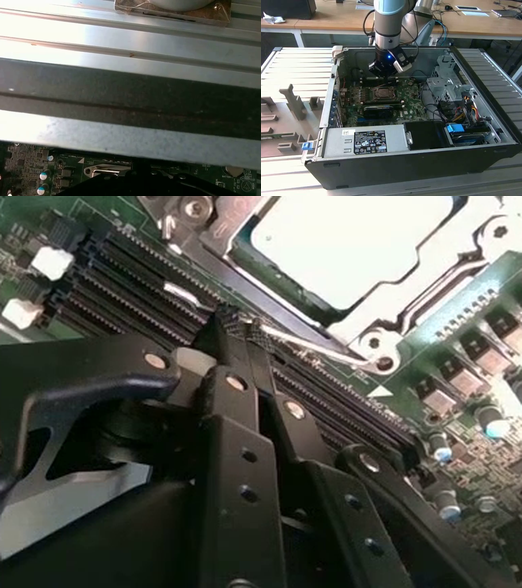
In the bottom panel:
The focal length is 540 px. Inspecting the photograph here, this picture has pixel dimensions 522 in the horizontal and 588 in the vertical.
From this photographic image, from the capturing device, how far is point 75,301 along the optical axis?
0.162 metres

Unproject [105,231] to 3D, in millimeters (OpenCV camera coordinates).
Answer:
(-45, -46, 149)

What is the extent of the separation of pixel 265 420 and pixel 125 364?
37 millimetres

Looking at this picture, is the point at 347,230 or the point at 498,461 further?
the point at 498,461

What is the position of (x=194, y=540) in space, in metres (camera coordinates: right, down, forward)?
(-0.009, 0.020, 0.072)

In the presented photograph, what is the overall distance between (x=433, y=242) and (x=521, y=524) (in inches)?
5.31

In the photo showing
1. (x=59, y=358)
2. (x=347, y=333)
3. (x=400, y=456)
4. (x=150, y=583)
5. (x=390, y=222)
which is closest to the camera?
(x=150, y=583)

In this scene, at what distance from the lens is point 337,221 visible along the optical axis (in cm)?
14.7

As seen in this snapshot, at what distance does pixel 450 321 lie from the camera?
0.577 feet

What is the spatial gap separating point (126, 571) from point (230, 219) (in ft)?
0.347

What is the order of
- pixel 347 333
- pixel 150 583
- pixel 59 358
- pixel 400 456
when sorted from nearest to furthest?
pixel 150 583 → pixel 59 358 → pixel 347 333 → pixel 400 456

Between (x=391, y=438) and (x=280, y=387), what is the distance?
0.047 meters

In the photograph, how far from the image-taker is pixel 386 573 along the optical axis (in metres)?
0.082

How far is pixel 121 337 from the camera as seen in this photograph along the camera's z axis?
0.360 ft

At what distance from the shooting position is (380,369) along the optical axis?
18.5 centimetres

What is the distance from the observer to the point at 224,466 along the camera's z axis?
3.39 inches

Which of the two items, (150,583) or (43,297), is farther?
(43,297)

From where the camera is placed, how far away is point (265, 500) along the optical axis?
8.4cm

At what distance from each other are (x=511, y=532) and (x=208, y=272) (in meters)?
0.165

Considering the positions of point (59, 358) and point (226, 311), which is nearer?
point (59, 358)

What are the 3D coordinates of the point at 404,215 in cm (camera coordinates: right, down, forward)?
(3.8, -4.7, 14.7)

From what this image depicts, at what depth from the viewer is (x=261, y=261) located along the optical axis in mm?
160
